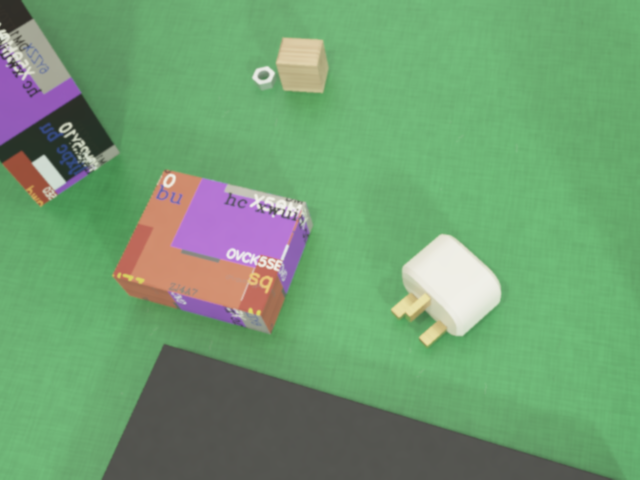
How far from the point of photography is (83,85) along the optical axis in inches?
21.62

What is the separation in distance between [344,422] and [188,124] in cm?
22.9

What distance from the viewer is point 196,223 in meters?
0.452

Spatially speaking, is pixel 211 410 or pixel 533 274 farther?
pixel 533 274

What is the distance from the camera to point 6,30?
406 millimetres

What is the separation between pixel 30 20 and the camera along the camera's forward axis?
41.1 cm

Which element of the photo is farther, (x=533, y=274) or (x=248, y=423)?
(x=533, y=274)

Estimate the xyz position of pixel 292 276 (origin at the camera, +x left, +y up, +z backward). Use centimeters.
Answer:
(1.5, -2.1, -45.8)

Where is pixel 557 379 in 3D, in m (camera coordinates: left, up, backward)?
(-0.123, -0.072, -0.410)

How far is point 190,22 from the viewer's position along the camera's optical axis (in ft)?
1.847

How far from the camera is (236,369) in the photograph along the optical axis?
0.416 metres

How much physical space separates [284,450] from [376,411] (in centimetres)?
4.9

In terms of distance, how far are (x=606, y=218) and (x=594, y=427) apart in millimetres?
121

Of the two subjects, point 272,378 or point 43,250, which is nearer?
point 272,378

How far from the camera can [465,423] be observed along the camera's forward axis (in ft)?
1.334

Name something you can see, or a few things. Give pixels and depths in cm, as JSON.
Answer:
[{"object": "plug", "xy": [447, 289], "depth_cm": 40.6}, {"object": "block", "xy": [302, 65], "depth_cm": 49.5}, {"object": "box", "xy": [215, 250], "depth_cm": 44.2}, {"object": "nut", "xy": [262, 74], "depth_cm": 52.8}]

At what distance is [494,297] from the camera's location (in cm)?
41.1

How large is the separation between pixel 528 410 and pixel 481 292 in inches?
2.54
